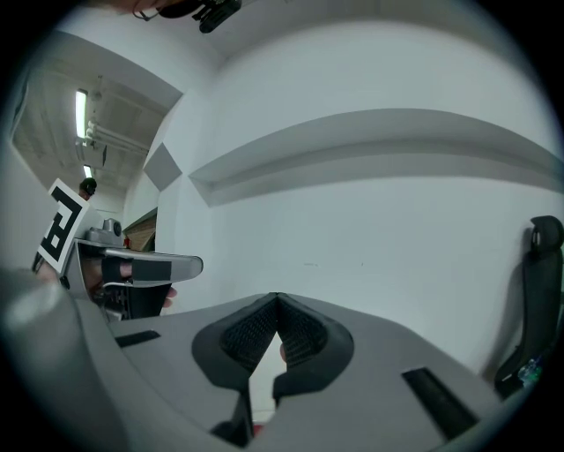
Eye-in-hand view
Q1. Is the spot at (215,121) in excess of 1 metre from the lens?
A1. nope

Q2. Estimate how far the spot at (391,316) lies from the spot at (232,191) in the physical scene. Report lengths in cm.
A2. approx. 85.4 centimetres

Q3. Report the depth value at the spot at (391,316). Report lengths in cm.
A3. approx. 31.1 centimetres

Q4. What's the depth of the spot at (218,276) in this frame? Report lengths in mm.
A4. approx. 643 millimetres

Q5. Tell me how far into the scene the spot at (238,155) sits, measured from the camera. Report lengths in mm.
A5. approx. 502 millimetres

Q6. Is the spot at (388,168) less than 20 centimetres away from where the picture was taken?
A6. nope

